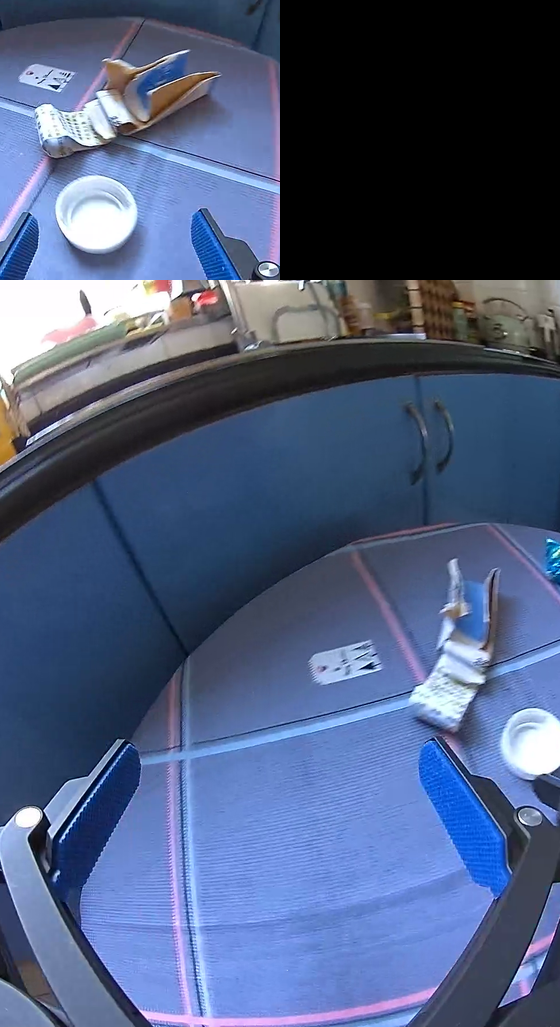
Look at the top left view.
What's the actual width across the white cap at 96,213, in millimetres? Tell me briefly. To fit around the white cap at 96,213, the fingers should spread 42mm.
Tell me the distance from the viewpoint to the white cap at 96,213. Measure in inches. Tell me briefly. Relative to the camera, the white cap at 96,213 sits at a depth of 5.8in.
